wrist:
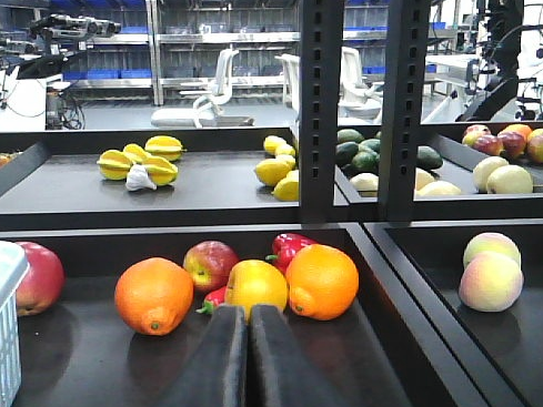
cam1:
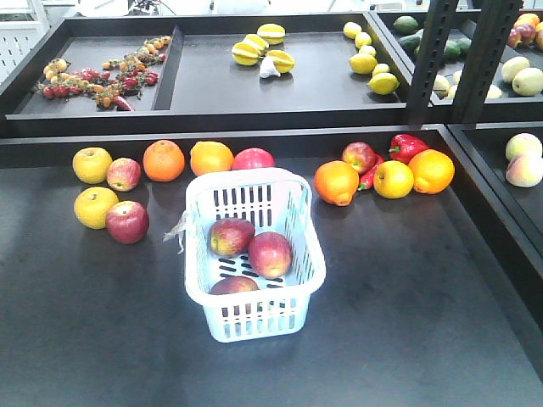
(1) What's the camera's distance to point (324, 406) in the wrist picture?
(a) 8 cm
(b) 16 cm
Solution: a
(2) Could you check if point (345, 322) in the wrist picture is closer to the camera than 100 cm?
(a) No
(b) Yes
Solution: b
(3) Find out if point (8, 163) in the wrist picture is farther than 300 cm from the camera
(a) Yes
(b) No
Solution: b
